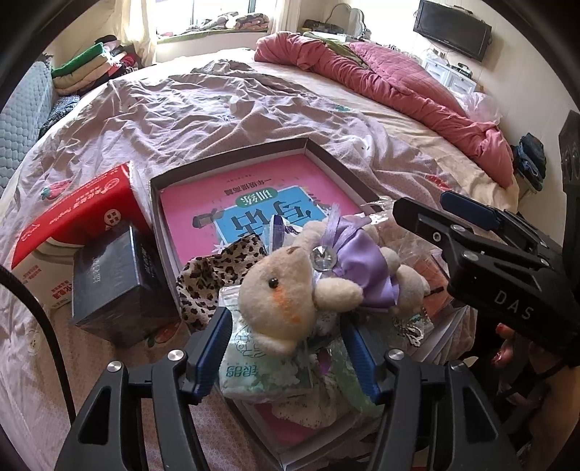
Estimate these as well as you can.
Question: The surface at (206, 402) — depth? Measure in centimeters.
Answer: 13.5 centimetres

Question: how far away is the surface at (430, 261) from the surface at (256, 130)
Measure in centimeters.
Answer: 32.2 centimetres

Question: distance from camera to the surface at (222, 325)? Measure in centimeters.
Answer: 10.2 centimetres

